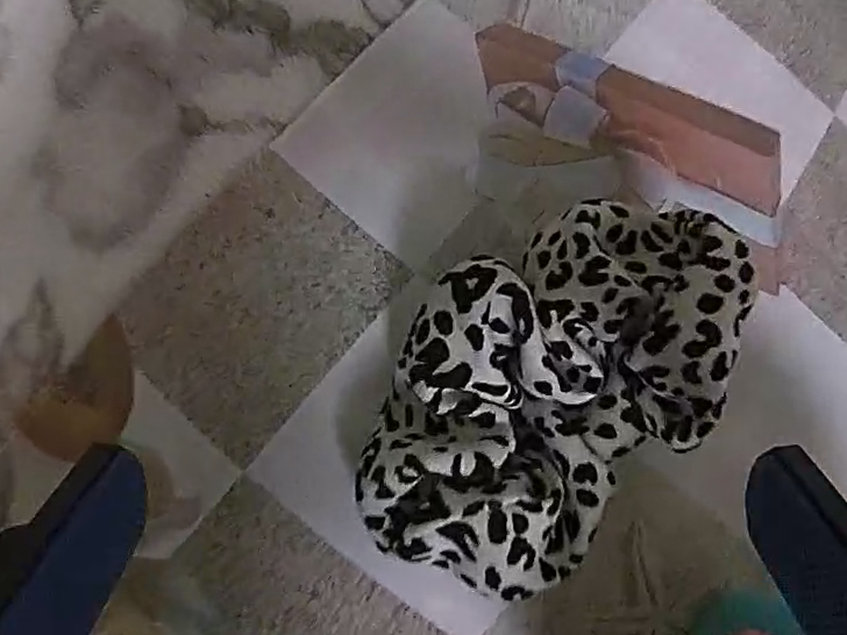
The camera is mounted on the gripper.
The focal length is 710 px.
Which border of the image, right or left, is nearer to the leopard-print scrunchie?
right
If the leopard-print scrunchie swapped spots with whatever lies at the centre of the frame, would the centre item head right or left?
right
